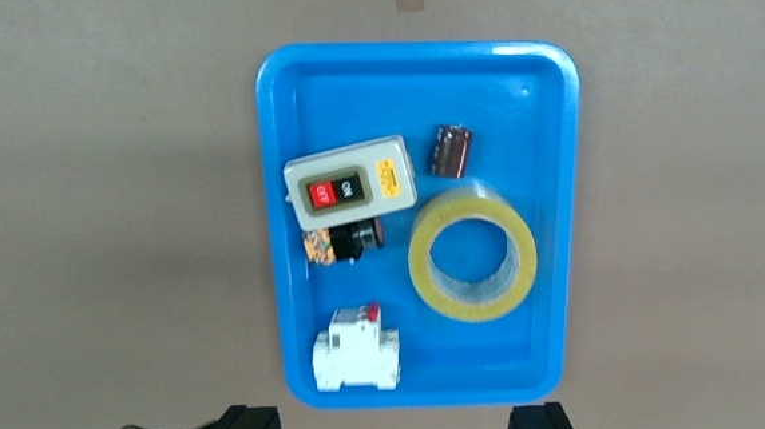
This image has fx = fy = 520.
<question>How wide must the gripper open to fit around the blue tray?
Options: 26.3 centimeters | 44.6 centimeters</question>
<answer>26.3 centimeters</answer>
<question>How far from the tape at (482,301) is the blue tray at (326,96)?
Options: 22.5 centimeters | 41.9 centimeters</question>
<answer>22.5 centimeters</answer>
